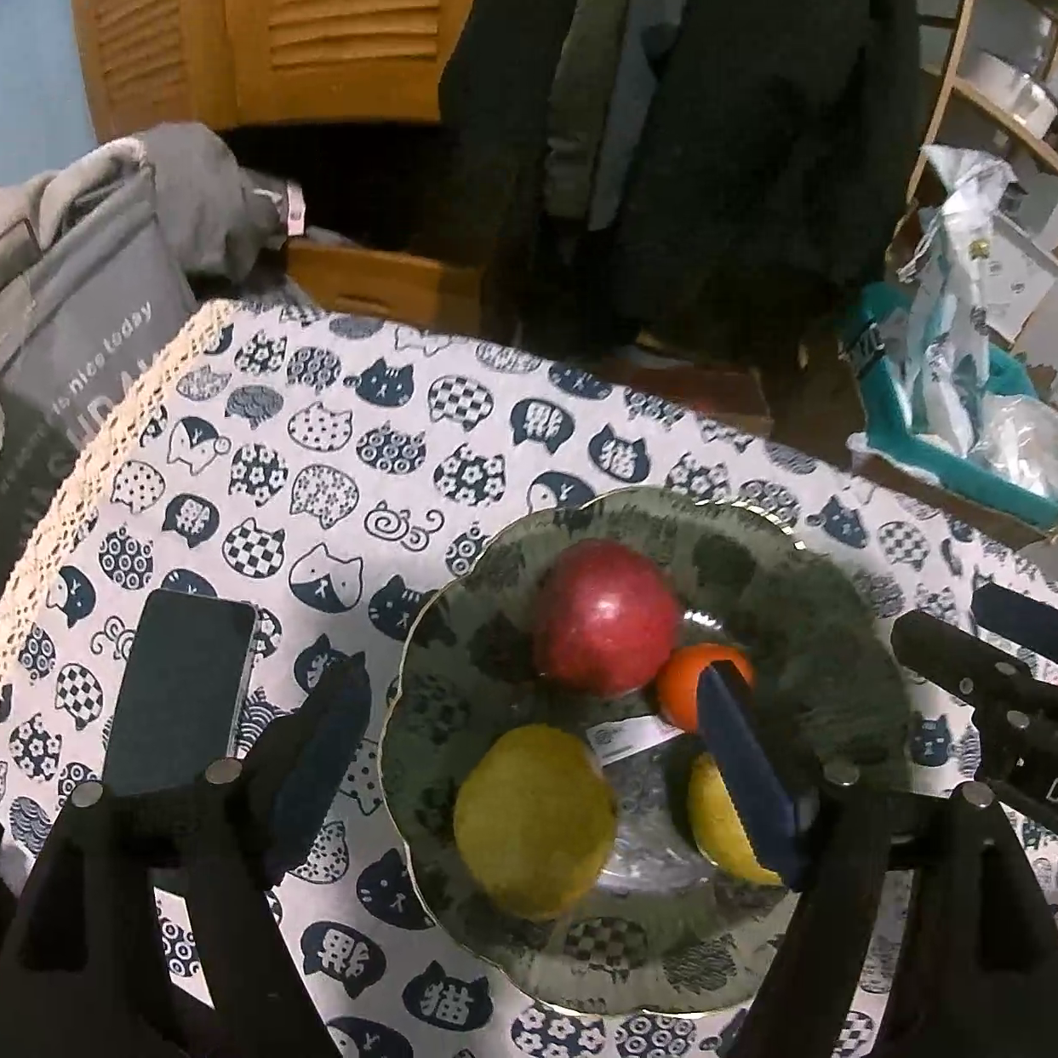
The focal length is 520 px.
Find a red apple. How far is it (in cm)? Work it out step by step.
Pixel: (607, 618)
Opposite edges: (572, 687), (639, 553)
Apparent span = √((639 - 572)² + (687 - 553)²) = 150 px
Physical span ≈ 6.2 cm
Depth = focal length · physical span / apparent span = 520 · 6.2 / 150 = 21.5 cm
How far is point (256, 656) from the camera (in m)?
0.240
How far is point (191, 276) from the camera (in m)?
0.476
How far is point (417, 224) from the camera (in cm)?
67.9
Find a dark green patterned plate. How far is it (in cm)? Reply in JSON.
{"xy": [668, 933], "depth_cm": 18.7}
